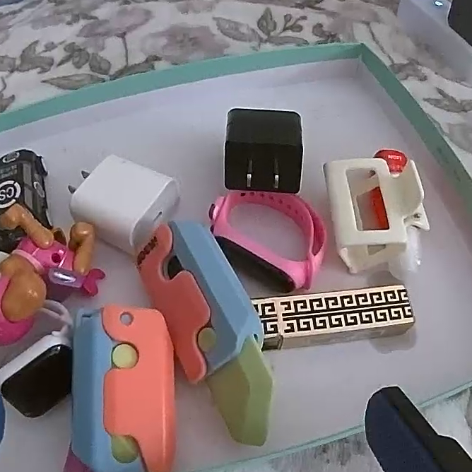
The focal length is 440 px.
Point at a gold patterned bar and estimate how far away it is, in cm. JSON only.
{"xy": [336, 314], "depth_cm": 18.3}
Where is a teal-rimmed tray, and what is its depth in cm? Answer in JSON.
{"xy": [167, 77], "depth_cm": 26.7}
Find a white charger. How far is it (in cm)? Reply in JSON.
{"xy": [124, 201], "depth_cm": 21.3}
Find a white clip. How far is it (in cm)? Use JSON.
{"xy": [375, 211], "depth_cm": 20.1}
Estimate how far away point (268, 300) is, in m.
0.188
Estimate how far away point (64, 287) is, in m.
0.199
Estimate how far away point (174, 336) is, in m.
0.184
